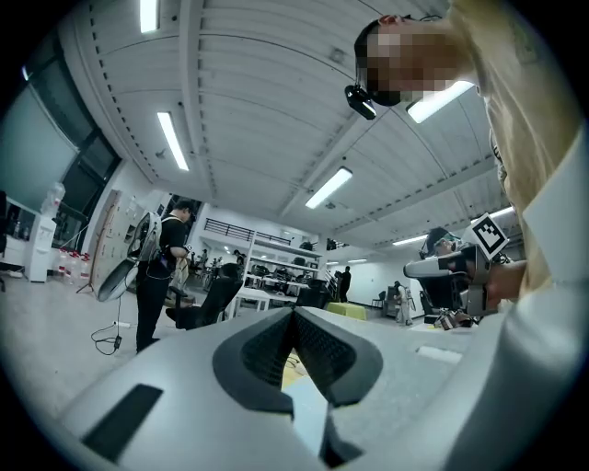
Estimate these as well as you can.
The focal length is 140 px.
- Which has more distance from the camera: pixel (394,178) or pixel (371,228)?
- pixel (371,228)
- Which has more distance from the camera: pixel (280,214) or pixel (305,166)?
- pixel (280,214)
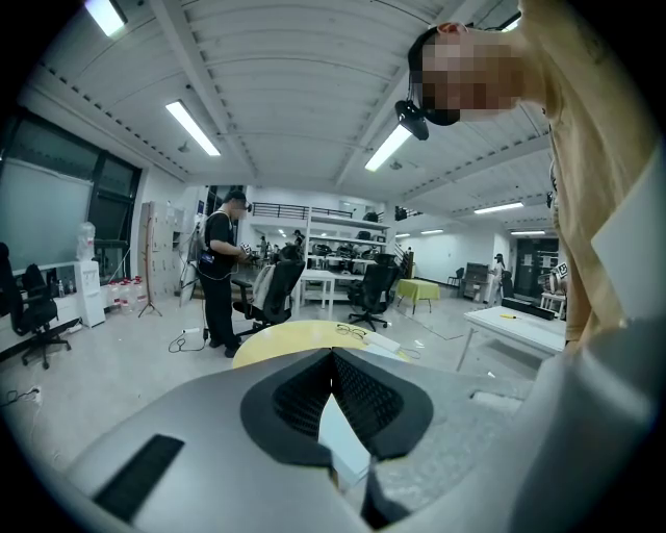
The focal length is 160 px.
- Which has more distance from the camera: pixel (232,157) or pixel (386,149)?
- pixel (232,157)
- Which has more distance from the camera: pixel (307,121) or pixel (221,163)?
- pixel (221,163)
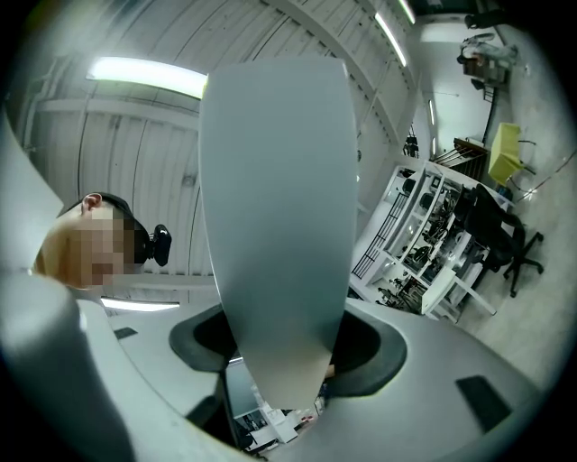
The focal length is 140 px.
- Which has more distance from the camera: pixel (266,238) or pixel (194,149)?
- pixel (194,149)
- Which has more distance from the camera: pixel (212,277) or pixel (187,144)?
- pixel (212,277)
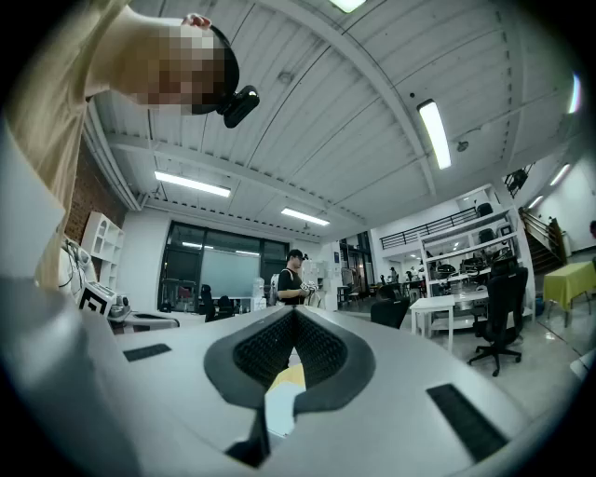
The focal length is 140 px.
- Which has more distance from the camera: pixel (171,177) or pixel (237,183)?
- pixel (237,183)
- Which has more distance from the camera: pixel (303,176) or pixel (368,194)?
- pixel (368,194)
